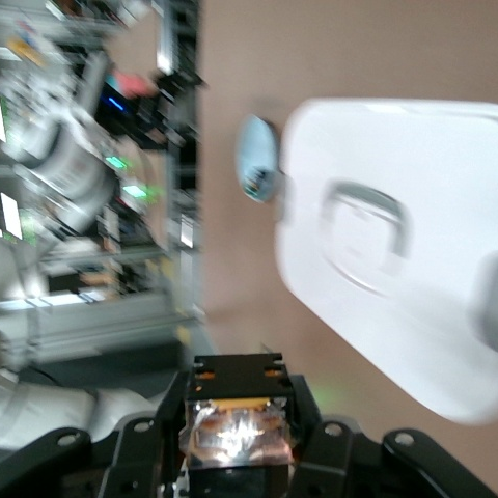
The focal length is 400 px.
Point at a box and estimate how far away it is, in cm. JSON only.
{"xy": [424, 280], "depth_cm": 30.4}
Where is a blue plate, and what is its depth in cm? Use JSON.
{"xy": [256, 156], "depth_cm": 92.0}
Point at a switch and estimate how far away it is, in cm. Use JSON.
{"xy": [237, 431], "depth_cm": 12.3}
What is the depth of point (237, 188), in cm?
106.9
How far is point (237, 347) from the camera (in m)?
1.164
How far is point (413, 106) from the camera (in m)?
0.301
